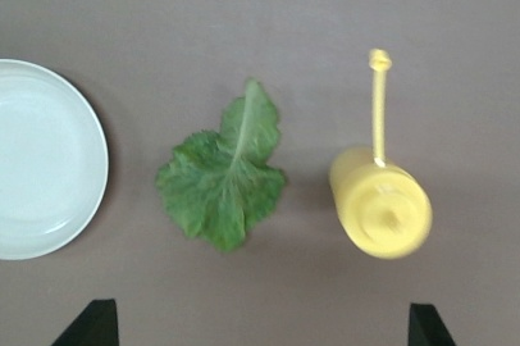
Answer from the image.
If the yellow squeeze bottle @ (383, 206) and the leaf are sorted by x with reverse=False, which ends up last, the yellow squeeze bottle @ (383, 206) or the leaf? The yellow squeeze bottle
Tap the yellow squeeze bottle @ (383, 206) on its right side, camera view. Does the yellow squeeze bottle @ (383, 206) end up closer or farther, relative to the leaf? Closer
With pixel x increasing to the right, is the image centre's x minus the cream plate @ (8, 159)'s x-coordinate negative or positive? Positive
